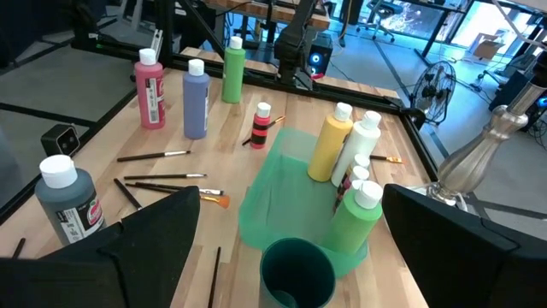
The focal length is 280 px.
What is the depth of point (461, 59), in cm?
464.9
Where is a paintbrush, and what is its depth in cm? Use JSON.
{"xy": [394, 159], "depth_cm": 66.4}
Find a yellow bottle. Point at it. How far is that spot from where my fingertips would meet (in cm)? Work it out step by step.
Where the fingertips would meet: pixel (299, 198), depth: about 10.9 cm
Yellow bottle: pixel (337, 124), depth: about 47.4 cm
Ahead = object depth - fingertip depth = 47.4 - 10.9 = 36.5 cm
Right of the fingertips: about 10.1 cm
Down from the fingertips: about -6.4 cm
Distance = sqrt(ahead^2 + right^2 + down^2) = sqrt(36.5^2 + 10.1^2 + (-6.4)^2) = 38.4 cm
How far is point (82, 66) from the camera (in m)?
2.474
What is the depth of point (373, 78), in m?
3.383
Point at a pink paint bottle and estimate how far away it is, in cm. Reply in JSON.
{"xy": [149, 68], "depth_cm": 51.3}
